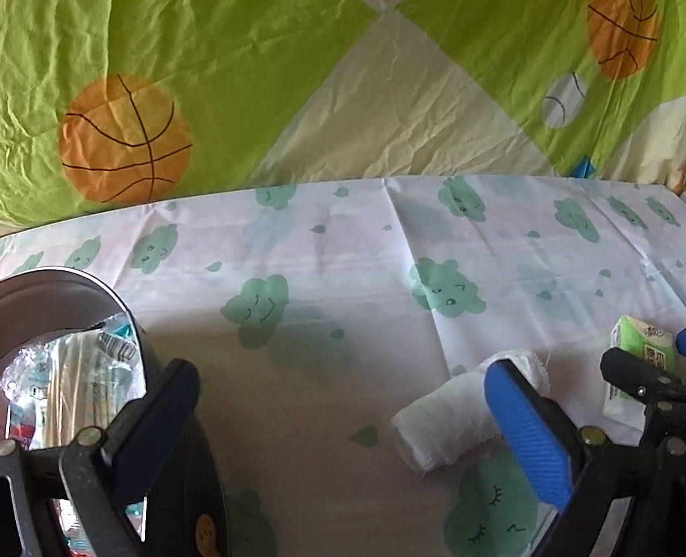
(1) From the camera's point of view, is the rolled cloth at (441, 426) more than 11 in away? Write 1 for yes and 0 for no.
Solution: 0
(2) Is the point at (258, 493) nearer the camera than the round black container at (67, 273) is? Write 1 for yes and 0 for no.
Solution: 1
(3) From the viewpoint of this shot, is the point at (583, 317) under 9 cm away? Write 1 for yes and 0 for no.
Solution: 0
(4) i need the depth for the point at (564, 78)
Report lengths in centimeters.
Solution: In this image, the depth of the point at (564, 78) is roughly 26.9 cm.
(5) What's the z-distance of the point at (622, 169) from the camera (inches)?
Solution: The point at (622, 169) has a depth from the camera of 13.6 in.
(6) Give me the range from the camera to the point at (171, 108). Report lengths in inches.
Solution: Relative to the camera, the point at (171, 108) sits at a depth of 9.6 in.
